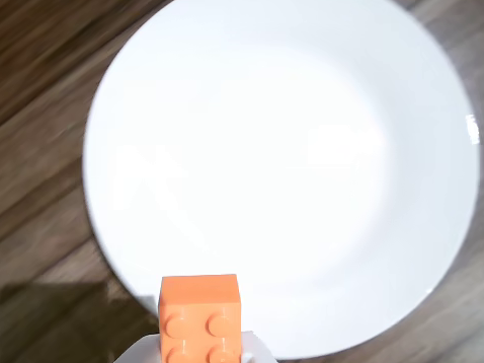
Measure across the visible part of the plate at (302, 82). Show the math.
Physical span ≈ 18.1 cm
Edges: (97, 90), (469, 225)
Apparent span = sqrt((469 - 97)^2 + (225 - 90)^2) = 396 px
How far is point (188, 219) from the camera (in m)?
0.177
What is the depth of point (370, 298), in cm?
15.6
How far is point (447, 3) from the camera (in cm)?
20.0
